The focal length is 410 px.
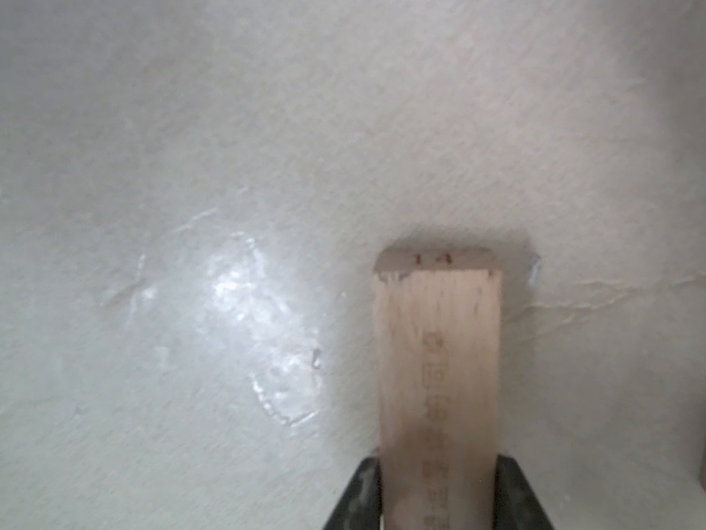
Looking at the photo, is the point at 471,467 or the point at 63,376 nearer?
the point at 471,467

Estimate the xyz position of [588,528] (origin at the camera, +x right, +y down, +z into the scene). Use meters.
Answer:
(0.063, 0.066, 0.101)

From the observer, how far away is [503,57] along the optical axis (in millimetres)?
76

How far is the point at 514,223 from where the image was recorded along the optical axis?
0.275 feet

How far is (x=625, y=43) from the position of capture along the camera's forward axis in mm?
71

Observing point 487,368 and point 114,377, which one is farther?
point 114,377

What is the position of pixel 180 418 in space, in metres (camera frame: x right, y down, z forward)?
(-0.039, 0.034, 0.111)

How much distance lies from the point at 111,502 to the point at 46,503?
0.051ft

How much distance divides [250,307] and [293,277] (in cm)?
1.2

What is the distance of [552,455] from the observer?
9.8 cm

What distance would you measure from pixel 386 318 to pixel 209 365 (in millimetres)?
48

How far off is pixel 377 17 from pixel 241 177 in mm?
40

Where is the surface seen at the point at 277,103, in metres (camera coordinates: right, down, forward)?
(-0.014, -0.030, 0.086)

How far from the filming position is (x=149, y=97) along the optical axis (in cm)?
9.1

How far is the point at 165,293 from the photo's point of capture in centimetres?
10.2

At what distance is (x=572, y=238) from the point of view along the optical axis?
0.271 ft

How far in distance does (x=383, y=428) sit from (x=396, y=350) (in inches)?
0.63

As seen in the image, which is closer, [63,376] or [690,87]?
[690,87]

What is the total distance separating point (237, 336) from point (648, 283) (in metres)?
0.094

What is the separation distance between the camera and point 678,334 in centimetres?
8.4

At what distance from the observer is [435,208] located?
0.086m
